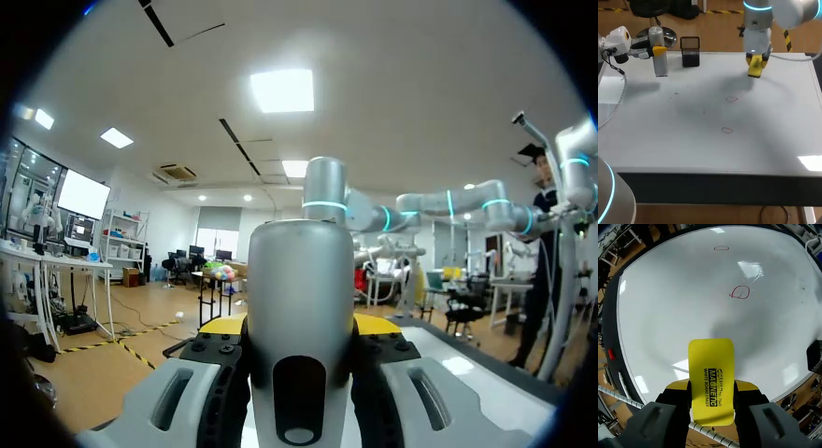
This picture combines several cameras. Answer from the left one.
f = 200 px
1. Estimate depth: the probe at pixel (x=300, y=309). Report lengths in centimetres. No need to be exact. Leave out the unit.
7
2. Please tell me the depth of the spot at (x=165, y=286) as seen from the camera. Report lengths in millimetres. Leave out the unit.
3731
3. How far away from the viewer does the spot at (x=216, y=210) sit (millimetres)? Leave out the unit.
5368
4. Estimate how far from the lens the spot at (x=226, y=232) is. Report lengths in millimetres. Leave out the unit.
5206
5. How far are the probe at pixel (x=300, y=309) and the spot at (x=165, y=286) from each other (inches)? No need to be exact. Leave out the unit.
201
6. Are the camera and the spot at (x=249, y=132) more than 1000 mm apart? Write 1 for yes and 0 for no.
1
